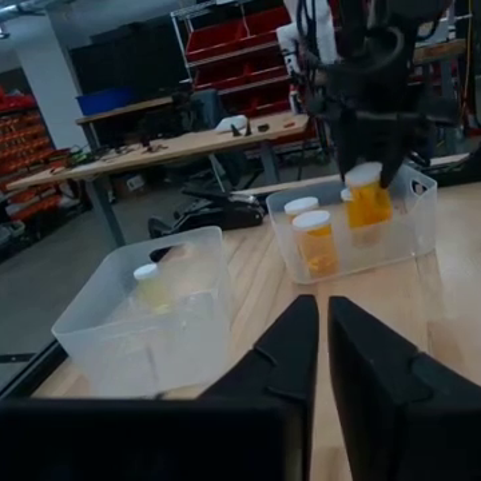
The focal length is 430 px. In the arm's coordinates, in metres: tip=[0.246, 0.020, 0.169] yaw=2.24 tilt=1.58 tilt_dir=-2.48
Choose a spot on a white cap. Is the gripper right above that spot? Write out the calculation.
White cap: at (314, 219)
Spot straight below the gripper: below the picture
Error right in the picture ≈ 0.002 m
Error up in the picture ≈ 0.394 m
Picture right, in the arm's axes = (cos(yaw), sin(yaw)) = (cos(2.24), sin(2.24)) = (-0.620, 0.784)
Picture up, in the arm's axes = (-sin(yaw), cos(yaw)) = (-0.784, -0.620)
Move = error right × picture right + error up × picture up = 0.002 × (-0.620, 0.784) + 0.394 × (-0.784, -0.620) = (-0.310, -0.243) m
Goal = tip + move = (0.246, 0.020) + (-0.310, -0.243) = (-0.064, -0.223) m
Length of the move = √((-0.310)² + (-0.243)²) = 0.394 m
Lined up (within 0.02 m)? 0.394 ≥ 0.02, so no
